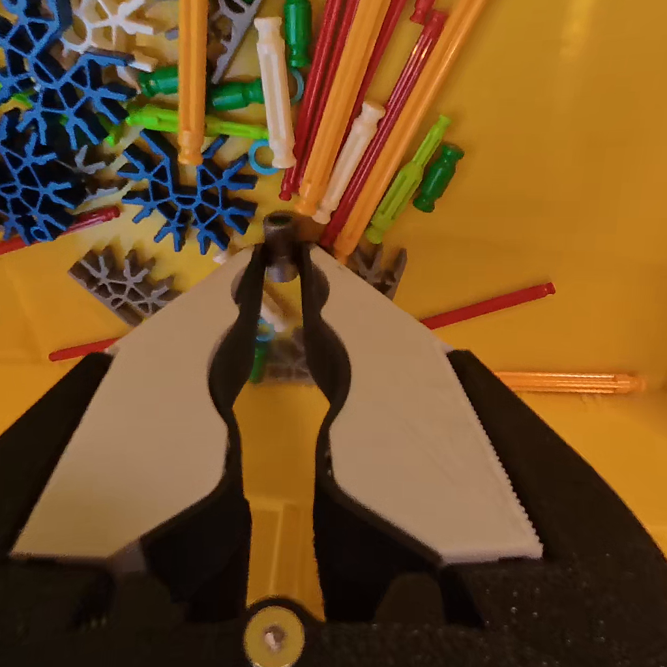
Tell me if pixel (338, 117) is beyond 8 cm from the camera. yes
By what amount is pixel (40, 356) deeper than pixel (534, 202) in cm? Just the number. 4.3
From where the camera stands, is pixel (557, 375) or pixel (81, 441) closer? pixel (81, 441)
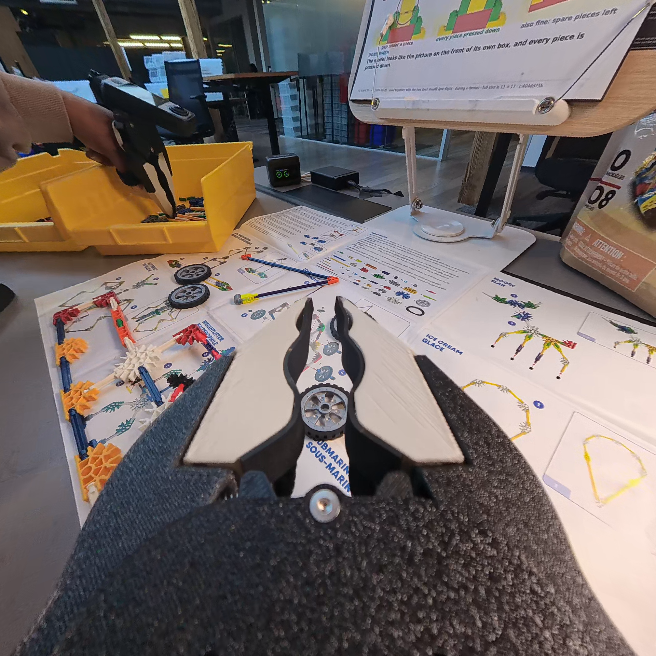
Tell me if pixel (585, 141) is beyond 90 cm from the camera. yes
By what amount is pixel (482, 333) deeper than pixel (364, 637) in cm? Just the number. 22.2
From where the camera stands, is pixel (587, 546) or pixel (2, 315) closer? pixel (587, 546)
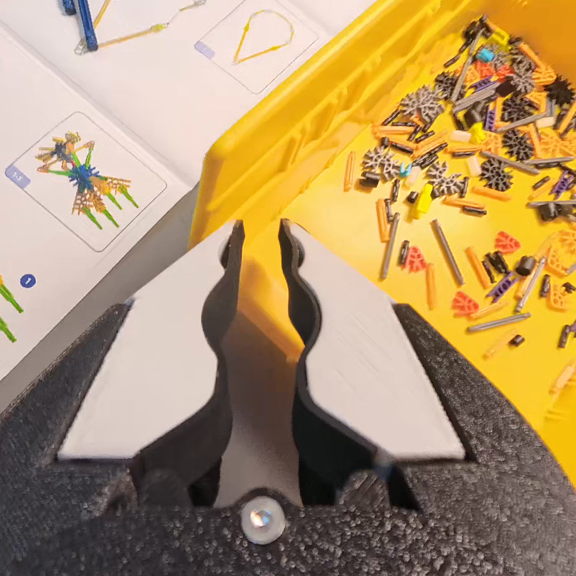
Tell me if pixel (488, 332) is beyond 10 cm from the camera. yes
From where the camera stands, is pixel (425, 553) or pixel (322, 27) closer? pixel (425, 553)
